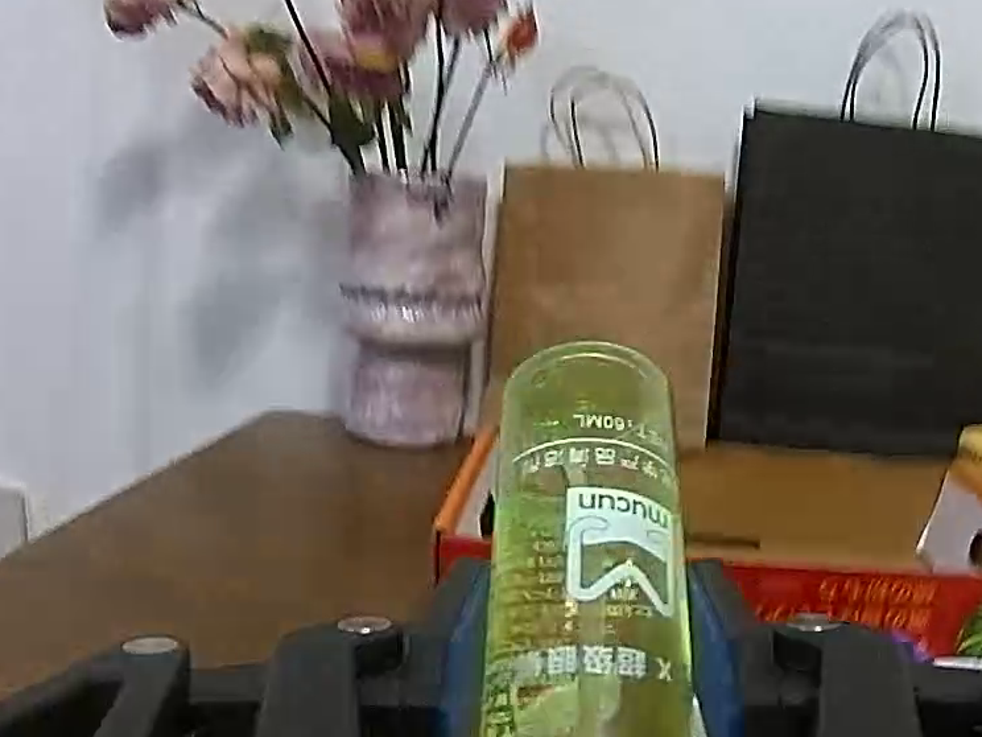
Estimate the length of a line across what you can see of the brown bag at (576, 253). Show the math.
Real size ≈ 21.0 cm
Endpoints: (495, 246), (719, 266)
Apparent size = sqrt((719 - 495)^2 + (266 - 246)^2) = 225 px
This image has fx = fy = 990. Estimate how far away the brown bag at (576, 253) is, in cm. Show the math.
Distance from the camera = focal length * real size / apparent size = 990 * 21.0 / 225 = 92.4 cm
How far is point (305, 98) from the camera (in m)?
0.810
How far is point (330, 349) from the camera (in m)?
0.984
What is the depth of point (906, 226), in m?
0.808
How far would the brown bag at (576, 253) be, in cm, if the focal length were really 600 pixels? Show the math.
Distance from the camera = focal length * real size / apparent size = 600 * 21.0 / 225 = 56.0 cm
